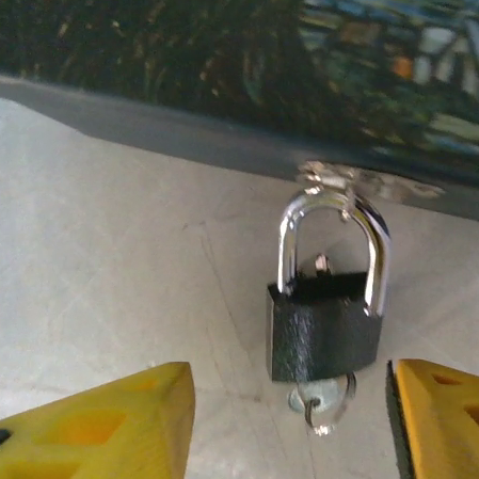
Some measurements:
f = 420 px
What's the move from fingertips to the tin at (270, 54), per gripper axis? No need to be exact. 0 centimetres left, then 7 centimetres up, then 1 centimetre back
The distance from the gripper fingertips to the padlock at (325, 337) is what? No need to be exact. 2 centimetres
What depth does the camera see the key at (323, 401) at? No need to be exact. 13 centimetres
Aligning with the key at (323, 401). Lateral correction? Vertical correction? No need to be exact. 1 centimetre right, then 3 centimetres down
